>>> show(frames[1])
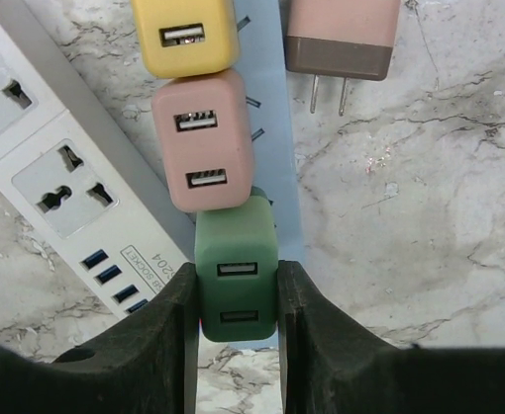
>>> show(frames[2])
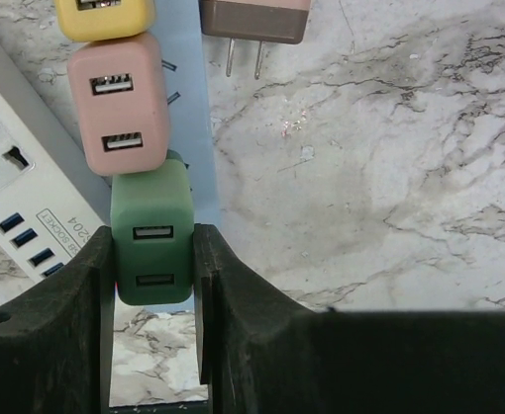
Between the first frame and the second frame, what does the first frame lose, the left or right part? right
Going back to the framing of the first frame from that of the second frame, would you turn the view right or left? left
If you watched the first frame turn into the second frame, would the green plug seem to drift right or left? left
